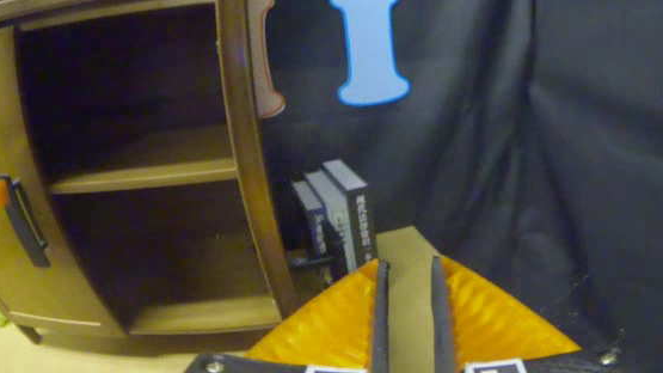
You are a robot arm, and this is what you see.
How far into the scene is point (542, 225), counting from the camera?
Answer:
about 972 mm
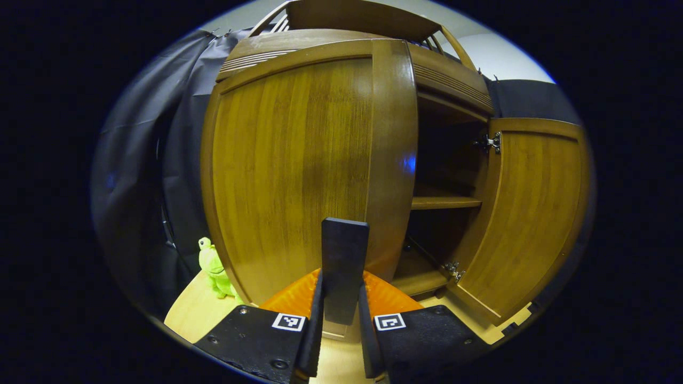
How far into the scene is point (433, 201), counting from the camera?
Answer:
about 274 mm
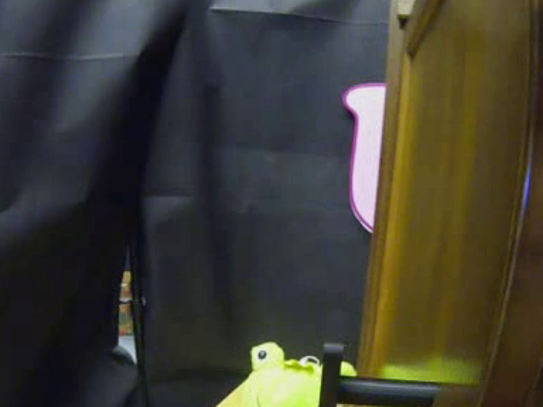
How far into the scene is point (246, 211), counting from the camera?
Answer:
about 736 mm
